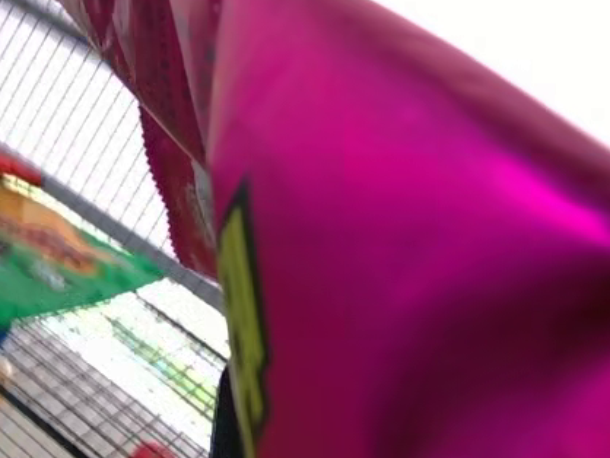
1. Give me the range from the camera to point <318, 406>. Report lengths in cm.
roughly 5 centimetres
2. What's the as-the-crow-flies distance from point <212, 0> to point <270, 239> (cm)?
roughly 4 centimetres
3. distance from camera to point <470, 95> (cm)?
roughly 6 centimetres
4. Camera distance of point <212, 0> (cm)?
roughly 8 centimetres
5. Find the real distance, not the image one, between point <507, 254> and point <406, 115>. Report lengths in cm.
roughly 2 centimetres
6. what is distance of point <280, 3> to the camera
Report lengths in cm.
roughly 8 centimetres
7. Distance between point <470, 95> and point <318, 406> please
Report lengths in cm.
roughly 3 centimetres
